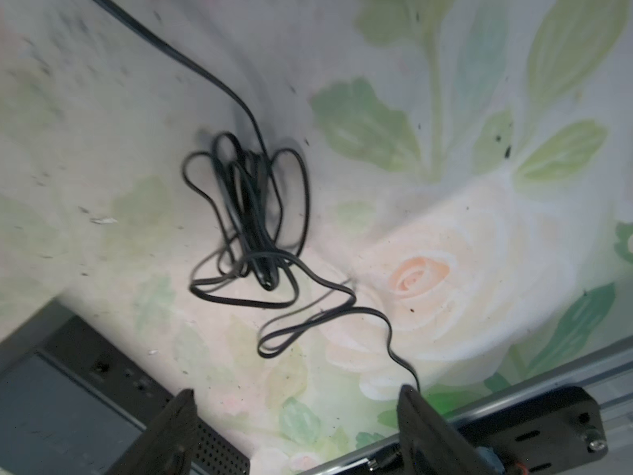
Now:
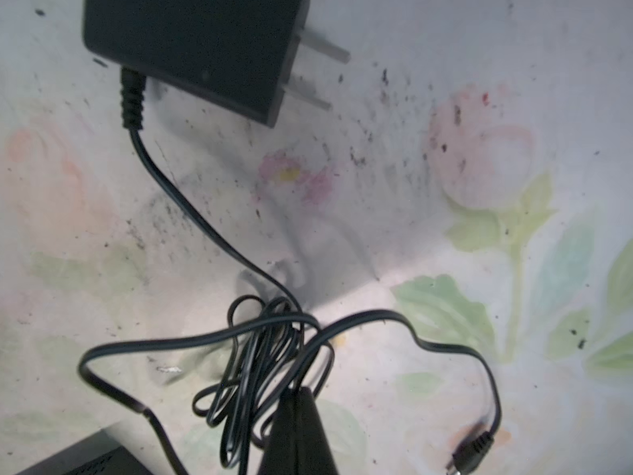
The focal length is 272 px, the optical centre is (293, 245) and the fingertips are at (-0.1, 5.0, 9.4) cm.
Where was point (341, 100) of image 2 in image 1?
out of view
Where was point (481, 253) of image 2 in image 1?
[394, 47]
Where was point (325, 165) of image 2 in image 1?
out of view
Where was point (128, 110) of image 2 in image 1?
out of view
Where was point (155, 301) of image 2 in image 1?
[74, 139]
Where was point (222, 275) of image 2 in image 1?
[136, 99]
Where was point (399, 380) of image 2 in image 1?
[333, 213]
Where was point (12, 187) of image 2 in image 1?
out of view
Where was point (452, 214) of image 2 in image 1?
out of view
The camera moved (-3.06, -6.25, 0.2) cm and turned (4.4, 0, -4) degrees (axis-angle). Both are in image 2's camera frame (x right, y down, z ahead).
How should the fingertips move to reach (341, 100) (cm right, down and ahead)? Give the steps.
Match in image 1: out of view, so can't triangulate
Depth ≈ 8.9 cm
Right of the camera ≈ 1.6 cm
Down from the camera ≈ -4.5 cm
From the fingertips = (right, down, depth) - fingertips = (1.6, -4.5, 8.9) - (-0.1, 5.0, 9.4) = (1.7, -9.5, -0.5) cm
Between the fingers? no
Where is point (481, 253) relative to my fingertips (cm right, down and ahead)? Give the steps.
Match in image 1: (394, 47)
Lens distortion: small
Corrected for the turn = (394, 47) rotated by (-4.4, 0, 4) degrees = (401, 84)
Shift in y = 84 - 253 = -169 px
Pixels from centre = 84 - 245 = -161 px
Depth = (focal length · move down - pixels from centre · move ahead) / shift = (272 · (-6.25) - (-161) · 0.2) / (-169) = (-1700 - (-32.2)) / (-169) = -1667.8 / (-169) = 9.9 cm
Right of the camera = (x - centre x) · depth / focal length = (481 - 293) · 9.9 / 272 = 6.8 cm
Down from the camera = (y - centre y) · depth / focal length = (253 - 245) · 9.9 / 272 = 0.3 cm
From the fingertips = (right, down, depth) - fingertips = (6.8, 0.3, 9.9) - (-0.1, 5.0, 9.4) = (6.9, -4.7, 0.5) cm
Between the fingers? no
